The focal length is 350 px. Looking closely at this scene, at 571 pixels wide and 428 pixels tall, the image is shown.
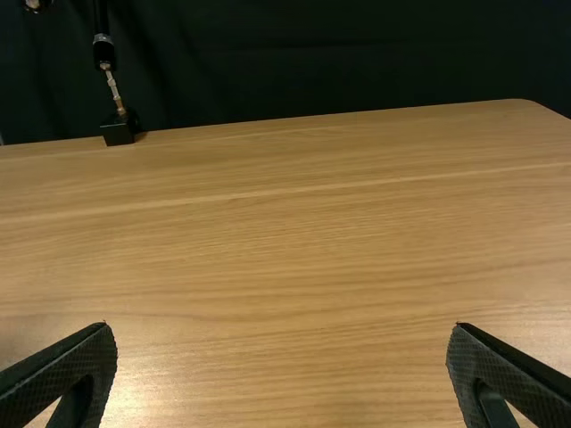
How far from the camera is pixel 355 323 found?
26.2 cm

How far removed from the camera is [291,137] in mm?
537

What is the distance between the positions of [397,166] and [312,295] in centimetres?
23.9

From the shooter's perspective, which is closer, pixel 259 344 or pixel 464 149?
pixel 259 344

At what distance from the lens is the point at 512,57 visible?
641mm

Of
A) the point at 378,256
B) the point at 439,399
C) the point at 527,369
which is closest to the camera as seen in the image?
the point at 527,369

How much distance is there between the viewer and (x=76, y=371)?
7.9cm

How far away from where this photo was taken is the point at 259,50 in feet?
2.068

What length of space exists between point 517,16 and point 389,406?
706 millimetres

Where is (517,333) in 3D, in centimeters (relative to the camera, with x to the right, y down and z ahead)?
(17.0, 8.4, 24.5)

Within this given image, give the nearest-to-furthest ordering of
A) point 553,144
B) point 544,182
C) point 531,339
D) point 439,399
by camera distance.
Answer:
point 439,399
point 531,339
point 544,182
point 553,144

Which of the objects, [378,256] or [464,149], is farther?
[464,149]

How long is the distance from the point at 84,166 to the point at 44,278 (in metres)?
0.237

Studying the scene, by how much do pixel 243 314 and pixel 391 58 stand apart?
572mm

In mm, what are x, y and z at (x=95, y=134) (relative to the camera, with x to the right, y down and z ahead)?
(-366, -163, 685)

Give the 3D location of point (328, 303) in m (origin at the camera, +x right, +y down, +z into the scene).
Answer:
(0.039, 0.071, 0.279)

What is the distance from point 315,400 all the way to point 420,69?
0.636 m

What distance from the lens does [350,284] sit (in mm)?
292

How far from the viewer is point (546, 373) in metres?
0.064

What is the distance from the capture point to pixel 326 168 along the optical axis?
1.487ft

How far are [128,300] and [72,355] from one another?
23.9cm

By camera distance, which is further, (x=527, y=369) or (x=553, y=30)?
(x=553, y=30)

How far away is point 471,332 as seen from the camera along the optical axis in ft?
0.274
